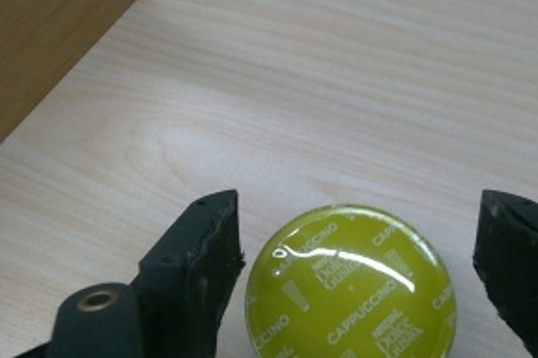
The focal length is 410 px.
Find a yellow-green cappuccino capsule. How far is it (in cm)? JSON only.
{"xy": [352, 295], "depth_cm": 8.5}
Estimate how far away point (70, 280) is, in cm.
13.9
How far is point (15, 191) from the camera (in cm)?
15.5
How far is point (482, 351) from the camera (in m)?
0.13
